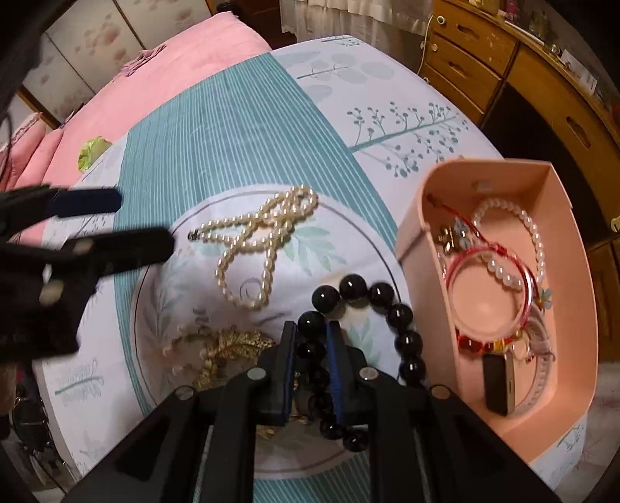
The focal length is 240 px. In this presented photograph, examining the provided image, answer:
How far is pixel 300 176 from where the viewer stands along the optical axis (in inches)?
6.22

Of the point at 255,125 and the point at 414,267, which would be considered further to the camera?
the point at 255,125

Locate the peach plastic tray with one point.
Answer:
(558, 216)

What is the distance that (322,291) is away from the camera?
0.126m

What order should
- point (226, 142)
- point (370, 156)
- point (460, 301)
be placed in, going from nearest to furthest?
1. point (460, 301)
2. point (370, 156)
3. point (226, 142)

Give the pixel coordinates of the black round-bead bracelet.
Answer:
(399, 313)

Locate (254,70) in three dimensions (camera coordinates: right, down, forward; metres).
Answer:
(-0.070, -0.245, 0.213)

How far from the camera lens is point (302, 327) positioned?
0.395ft

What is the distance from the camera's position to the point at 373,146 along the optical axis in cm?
15.8

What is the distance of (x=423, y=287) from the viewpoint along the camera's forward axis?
0.103m

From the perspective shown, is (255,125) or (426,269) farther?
(255,125)

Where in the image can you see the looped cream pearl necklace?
(255,239)

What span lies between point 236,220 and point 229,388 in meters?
0.113

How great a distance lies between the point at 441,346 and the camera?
0.288 feet

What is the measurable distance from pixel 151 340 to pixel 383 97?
11.24 inches

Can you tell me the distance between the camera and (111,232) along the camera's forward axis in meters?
0.065

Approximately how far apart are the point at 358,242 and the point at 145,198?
0.196 m

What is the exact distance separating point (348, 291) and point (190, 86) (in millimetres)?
344

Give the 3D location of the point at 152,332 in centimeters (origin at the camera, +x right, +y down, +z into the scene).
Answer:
(-11.7, 4.9, 14.3)

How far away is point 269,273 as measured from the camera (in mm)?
142

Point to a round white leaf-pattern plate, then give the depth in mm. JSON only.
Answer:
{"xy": [162, 293], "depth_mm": 150}
